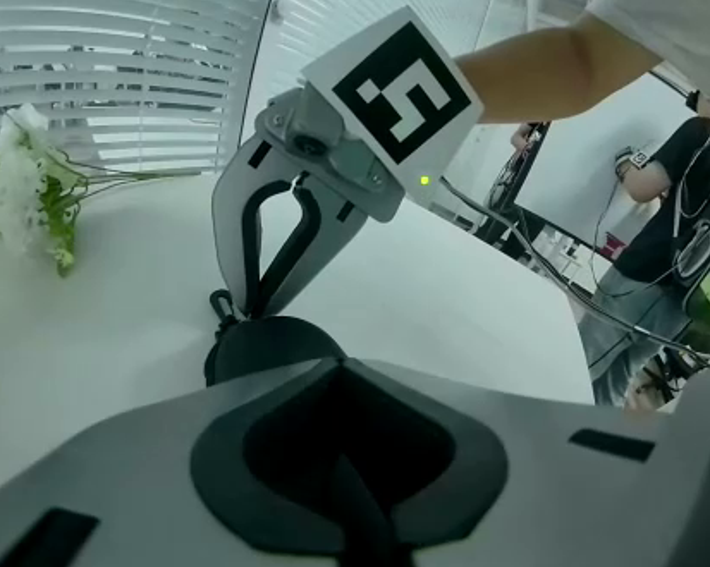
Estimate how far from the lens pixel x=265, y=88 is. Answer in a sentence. It's roughly 33 centimetres from the lens.
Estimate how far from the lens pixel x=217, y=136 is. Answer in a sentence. It's roughly 34 centimetres from the lens.
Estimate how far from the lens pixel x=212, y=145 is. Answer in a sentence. It's roughly 34 centimetres from the lens.
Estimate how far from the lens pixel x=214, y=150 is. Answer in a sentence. It's roughly 35 centimetres from the lens.
